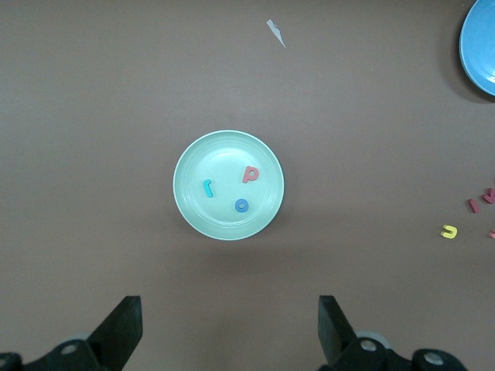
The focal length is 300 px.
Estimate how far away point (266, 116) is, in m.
0.542
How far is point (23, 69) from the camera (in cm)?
53.2
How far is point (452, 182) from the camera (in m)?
0.556
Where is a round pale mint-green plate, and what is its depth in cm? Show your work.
Location: (219, 158)
Edge pixels: (173, 185), (283, 185)
Span in pixels = 283 − 173 = 110 px
Real span ≈ 19.6 cm
Distance from the camera = focal length × real span ÷ span in pixels = 300 × 19.6 ÷ 110 = 53.5 cm
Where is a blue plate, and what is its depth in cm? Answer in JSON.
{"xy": [476, 42], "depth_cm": 51.6}
